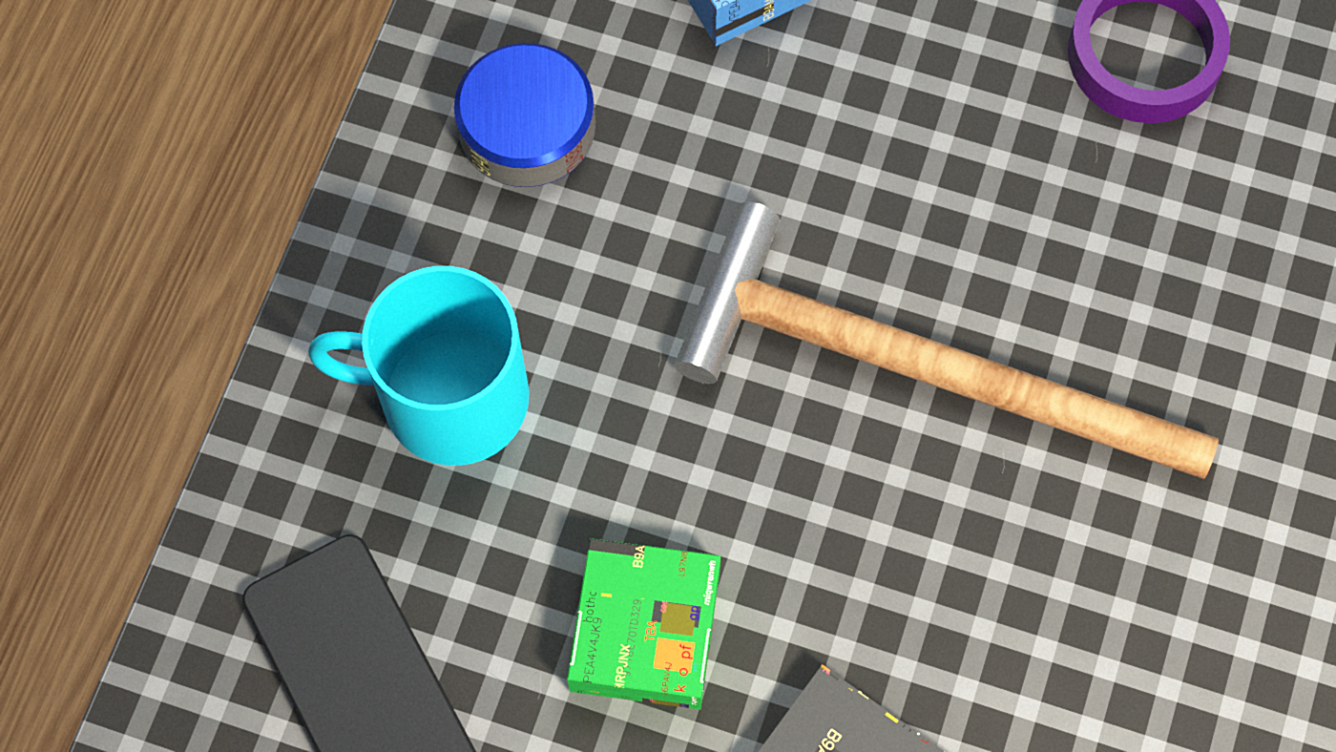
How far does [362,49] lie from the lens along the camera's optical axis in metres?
2.327

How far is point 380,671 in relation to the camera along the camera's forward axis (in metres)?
1.308

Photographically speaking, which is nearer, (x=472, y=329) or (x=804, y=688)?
(x=804, y=688)

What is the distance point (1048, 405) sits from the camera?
4.409 feet

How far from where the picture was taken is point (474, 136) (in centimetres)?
139.8

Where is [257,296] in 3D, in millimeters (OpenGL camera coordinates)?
(-395, 77, -2231)

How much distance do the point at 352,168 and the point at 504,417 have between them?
0.687ft

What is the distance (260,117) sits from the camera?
7.548ft

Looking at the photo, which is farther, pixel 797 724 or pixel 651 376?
pixel 651 376

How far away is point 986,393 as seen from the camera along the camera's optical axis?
135.1 cm

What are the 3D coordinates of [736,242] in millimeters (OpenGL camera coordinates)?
(41, 79, -1381)

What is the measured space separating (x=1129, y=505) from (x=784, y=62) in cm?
35.0

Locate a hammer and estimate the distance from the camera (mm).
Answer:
[909, 355], 1355 mm

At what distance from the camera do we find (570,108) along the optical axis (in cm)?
140.4

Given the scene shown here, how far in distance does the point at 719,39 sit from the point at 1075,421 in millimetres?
330

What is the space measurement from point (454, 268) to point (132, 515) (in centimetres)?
95.0

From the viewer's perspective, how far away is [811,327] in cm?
136.4

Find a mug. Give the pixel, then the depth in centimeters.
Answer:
(439, 362), 137.9 centimeters
